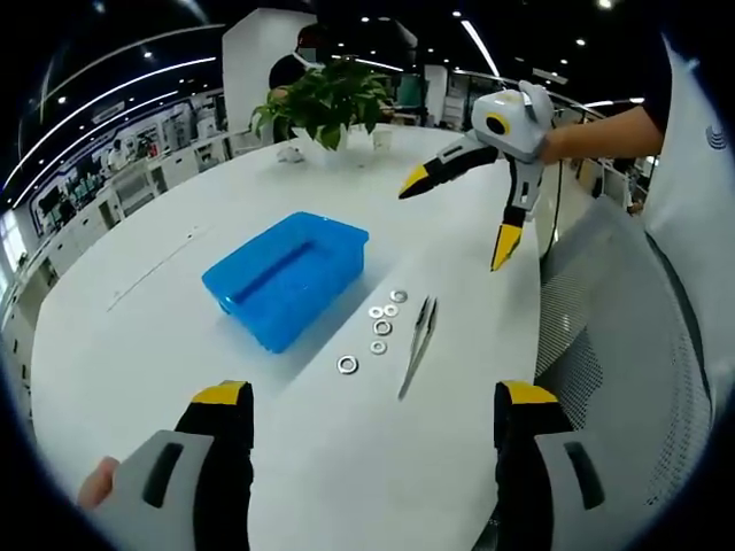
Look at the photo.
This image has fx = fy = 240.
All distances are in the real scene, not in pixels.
Input: How far would I have to move to get from pixel (366, 346) to pixel (411, 257) in a straight line? No need to be exact. Spell it out.
Output: Fifteen centimetres.
Input: Order pixel (411, 257) and pixel (288, 335) by distance to the camera: which is closest?
Output: Pixel (288, 335).
Input: Out of pixel (469, 406) and pixel (363, 364), which one is the farther away?
Output: Pixel (363, 364).
Input: How much farther from the viewer is pixel (485, 84) than pixel (433, 164)? No need to be exact. Spell it out.
Output: Three hundred ninety-nine centimetres.
